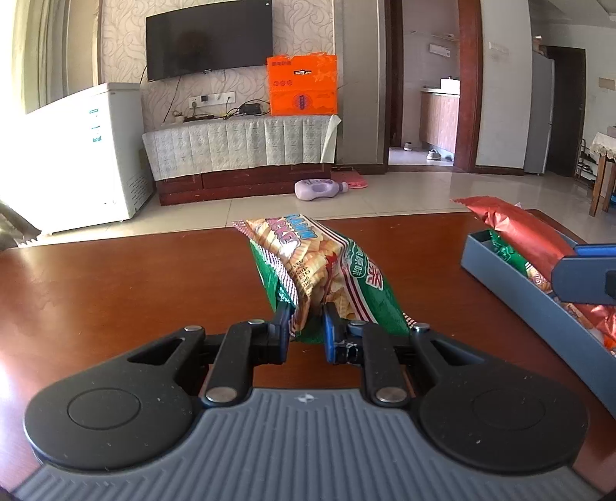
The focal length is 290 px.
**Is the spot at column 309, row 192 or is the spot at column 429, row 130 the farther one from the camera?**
spot at column 429, row 130

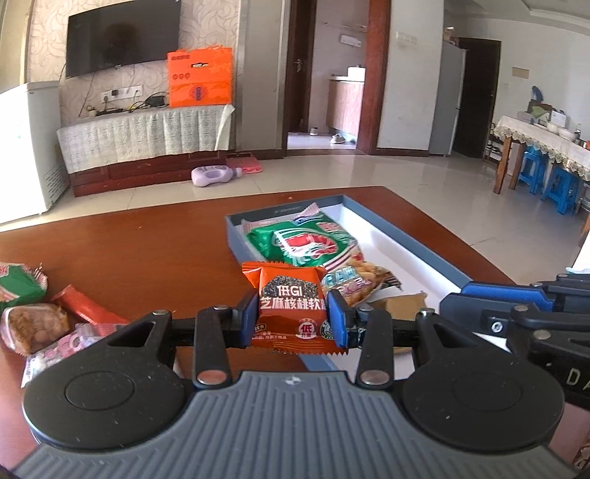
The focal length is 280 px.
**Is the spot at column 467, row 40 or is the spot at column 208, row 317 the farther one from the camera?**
spot at column 467, row 40

